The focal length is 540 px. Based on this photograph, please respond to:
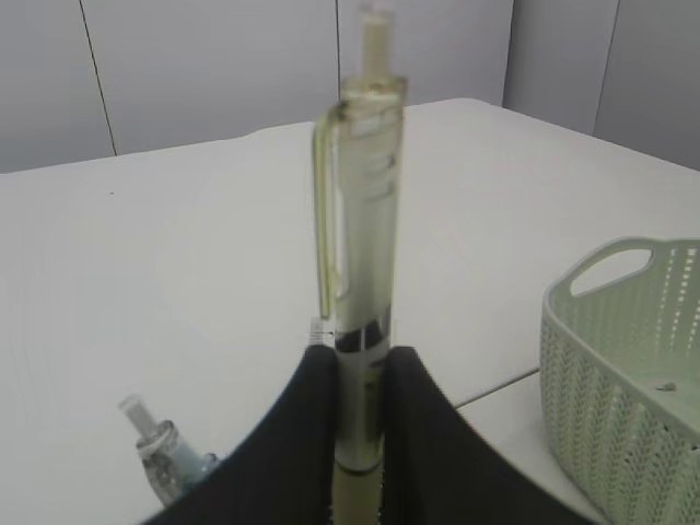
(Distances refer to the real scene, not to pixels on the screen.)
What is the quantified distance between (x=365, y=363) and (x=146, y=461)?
0.204 ft

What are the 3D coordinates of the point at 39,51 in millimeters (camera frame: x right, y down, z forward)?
(-417, -259, 730)

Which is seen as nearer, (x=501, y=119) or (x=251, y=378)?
(x=251, y=378)

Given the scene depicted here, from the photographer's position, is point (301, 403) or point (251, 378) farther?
point (251, 378)

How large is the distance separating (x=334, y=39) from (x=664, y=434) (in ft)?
2.693

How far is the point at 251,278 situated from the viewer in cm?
46.6

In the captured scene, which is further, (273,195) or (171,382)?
(273,195)

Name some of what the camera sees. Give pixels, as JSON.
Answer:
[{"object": "clear yellowish pen", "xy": [361, 219]}]

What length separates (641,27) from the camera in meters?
0.912

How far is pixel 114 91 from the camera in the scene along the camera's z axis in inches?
31.09

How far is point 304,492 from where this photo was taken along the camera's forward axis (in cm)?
6.8

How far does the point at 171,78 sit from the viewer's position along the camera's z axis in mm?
816

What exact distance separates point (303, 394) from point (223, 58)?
0.828m

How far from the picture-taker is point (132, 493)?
0.916ft

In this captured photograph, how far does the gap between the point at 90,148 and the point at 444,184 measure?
53.0cm

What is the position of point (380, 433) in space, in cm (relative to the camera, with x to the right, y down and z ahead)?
(0.6, 3.9, 11.3)

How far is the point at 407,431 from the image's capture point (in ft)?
0.283

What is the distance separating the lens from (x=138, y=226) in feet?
1.823
